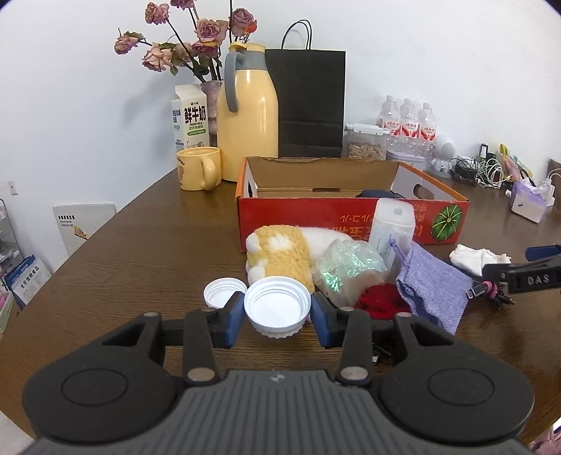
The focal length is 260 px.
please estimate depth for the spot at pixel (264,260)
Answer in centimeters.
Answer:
21.9 centimeters
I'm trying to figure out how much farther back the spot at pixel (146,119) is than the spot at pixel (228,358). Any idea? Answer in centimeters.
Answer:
54.2 centimeters
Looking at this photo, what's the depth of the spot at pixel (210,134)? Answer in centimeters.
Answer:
63.5 centimeters
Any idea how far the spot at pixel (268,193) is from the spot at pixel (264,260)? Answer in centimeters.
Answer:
29.3 centimeters
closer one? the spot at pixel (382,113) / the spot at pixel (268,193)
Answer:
The spot at pixel (268,193)
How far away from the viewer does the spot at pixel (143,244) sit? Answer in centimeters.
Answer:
33.3 centimeters
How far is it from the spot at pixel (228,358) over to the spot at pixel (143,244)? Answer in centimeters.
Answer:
22.6 centimeters
